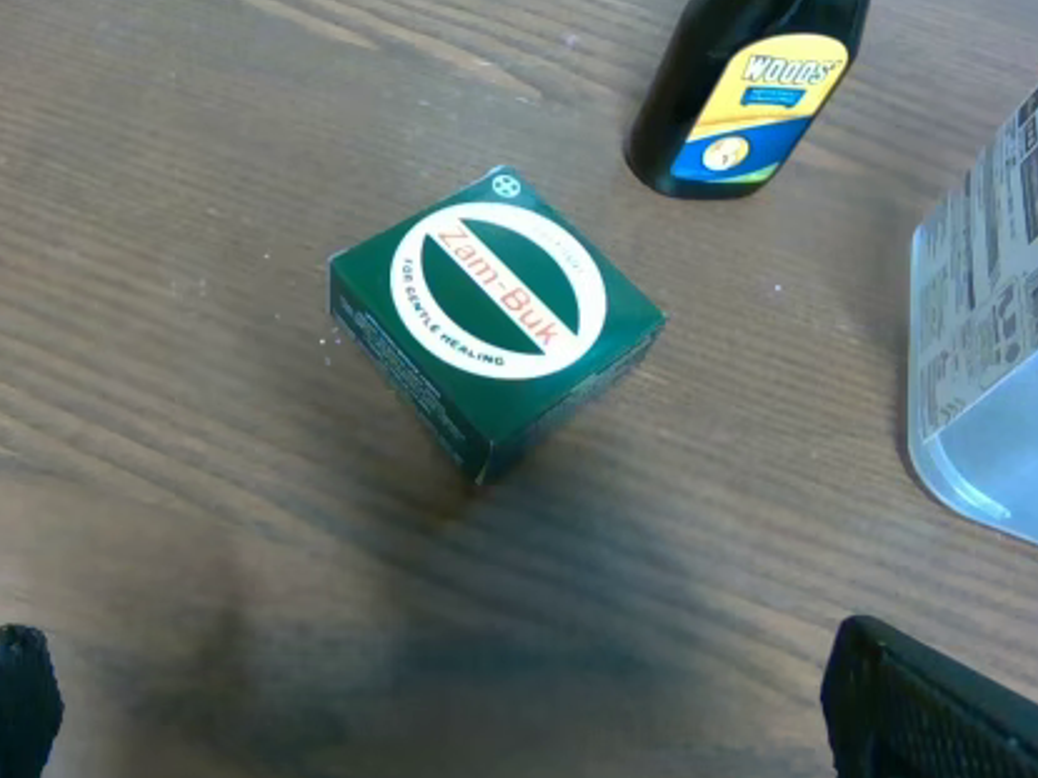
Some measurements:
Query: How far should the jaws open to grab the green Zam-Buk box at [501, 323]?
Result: 6.5 cm
